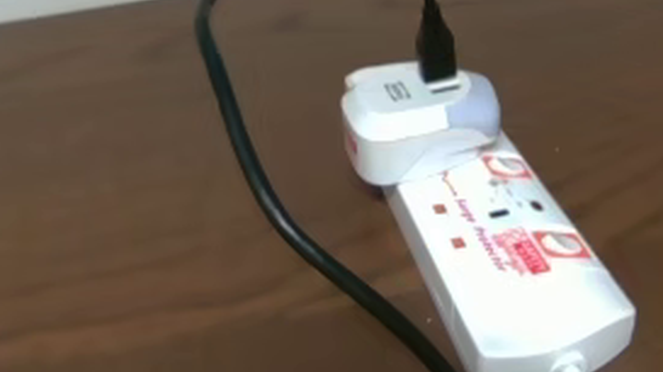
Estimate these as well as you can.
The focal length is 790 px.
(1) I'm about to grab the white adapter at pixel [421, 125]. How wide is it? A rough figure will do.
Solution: To grasp the white adapter at pixel [421, 125], the gripper must open about 3in.
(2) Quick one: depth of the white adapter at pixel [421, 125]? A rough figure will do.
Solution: In this image, the depth of the white adapter at pixel [421, 125] is roughly 13in.
